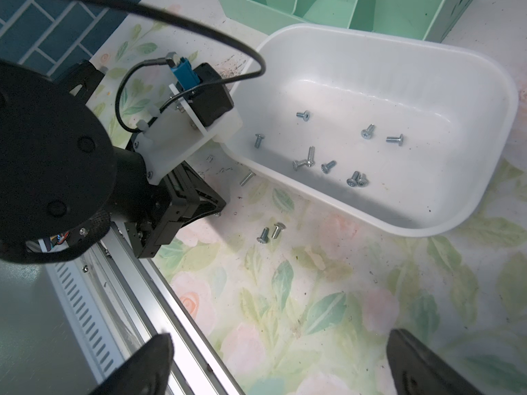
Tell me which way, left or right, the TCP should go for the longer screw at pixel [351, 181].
Right!

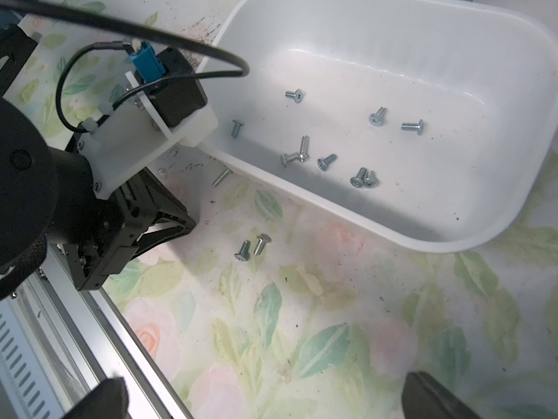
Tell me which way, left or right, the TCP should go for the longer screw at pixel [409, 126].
Right!

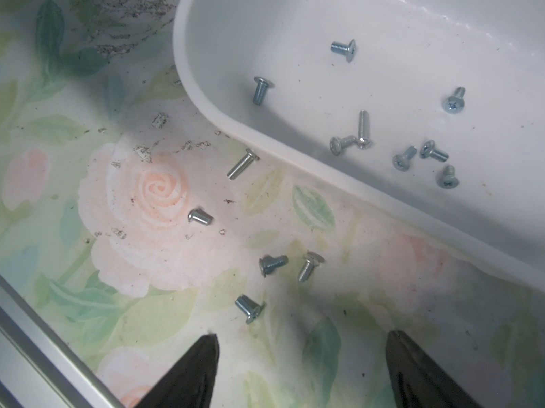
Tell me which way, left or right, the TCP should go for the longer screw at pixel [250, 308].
Left!

